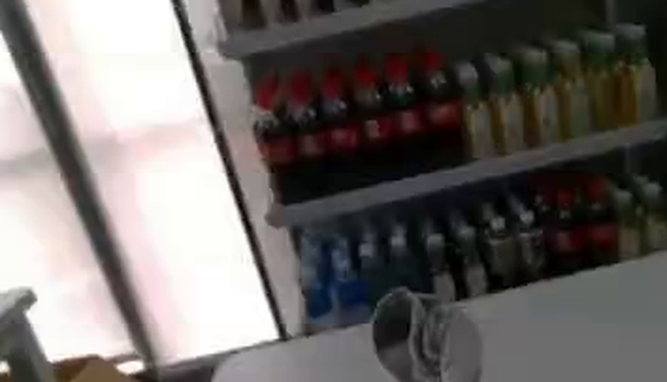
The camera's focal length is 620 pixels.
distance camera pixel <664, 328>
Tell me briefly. 0.46 m or so.
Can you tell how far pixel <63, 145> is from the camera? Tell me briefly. About 2.03 m.
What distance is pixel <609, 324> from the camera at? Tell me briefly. Roughly 0.49 m.
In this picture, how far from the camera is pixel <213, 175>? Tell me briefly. Looks like 2.05 m.
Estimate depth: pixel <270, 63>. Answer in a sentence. The depth is 1.63 m.
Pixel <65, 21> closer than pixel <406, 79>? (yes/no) no
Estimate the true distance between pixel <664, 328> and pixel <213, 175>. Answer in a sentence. I get 1.72 m.
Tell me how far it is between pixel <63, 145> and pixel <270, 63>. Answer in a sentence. I'd say 0.80 m.
